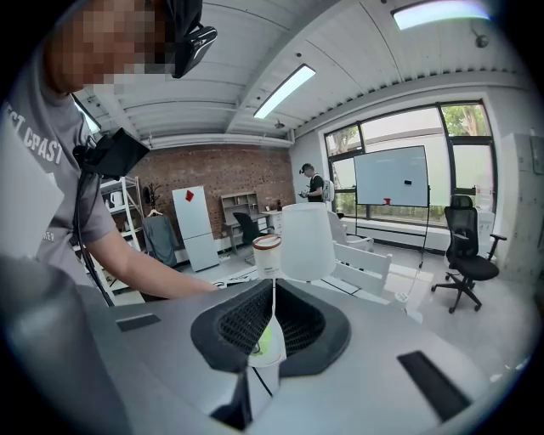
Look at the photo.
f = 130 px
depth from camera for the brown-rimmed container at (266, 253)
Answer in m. 0.5 m
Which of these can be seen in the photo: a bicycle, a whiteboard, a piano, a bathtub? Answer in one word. Whiteboard
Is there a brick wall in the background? Yes, there is a brick wall at the back of the room.
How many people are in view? There are two people in view.
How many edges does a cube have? Twelve edges
